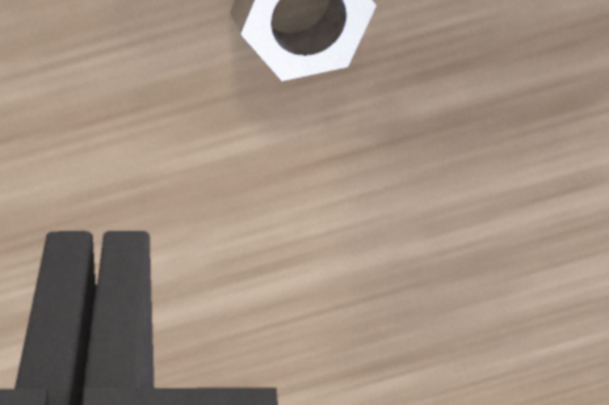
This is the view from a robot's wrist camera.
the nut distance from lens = 23 cm
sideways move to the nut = Right 4 cm
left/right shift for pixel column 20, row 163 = Left 3 cm
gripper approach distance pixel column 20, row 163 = 12 cm
